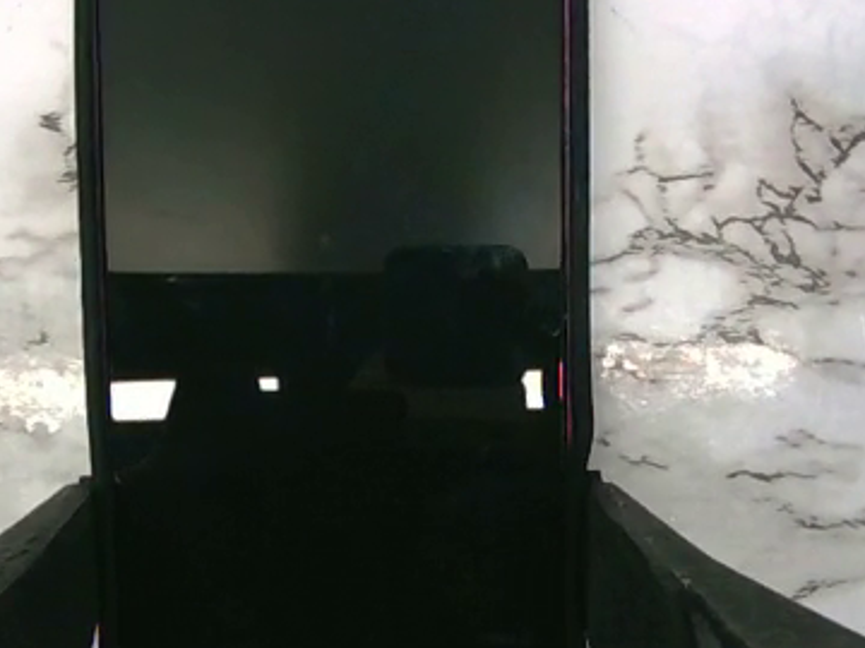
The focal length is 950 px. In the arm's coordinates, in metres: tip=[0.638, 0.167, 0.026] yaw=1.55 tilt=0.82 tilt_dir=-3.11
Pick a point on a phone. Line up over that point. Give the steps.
Phone: pixel (335, 34)
Going straight down, the gripper lands at: (347, 506)
Offset right in the picture: about -0.001 m
Offset up in the picture: about 0.073 m
Picture right, in the arm's axes = (cos(yaw), sin(yaw)) = (cos(1.55), sin(1.55)) = (0.021, 1.000)
Picture up, in the arm's axes = (-sin(yaw), cos(yaw)) = (-1.000, 0.021)
Move = offset right * picture right + offset up * picture up = -0.001 * (0.021, 1.000) + 0.073 * (-1.000, 0.021) = (-0.073, 0.001) m
New position = tip + move = (0.638, 0.167) + (-0.073, 0.001) = (0.565, 0.168) m
Distance to move = sqrt((-0.073)^2 + 0.001^2) = 0.073 m
Lined up before the move (within 0.02 m)? 0.073 >= 0.02, so no
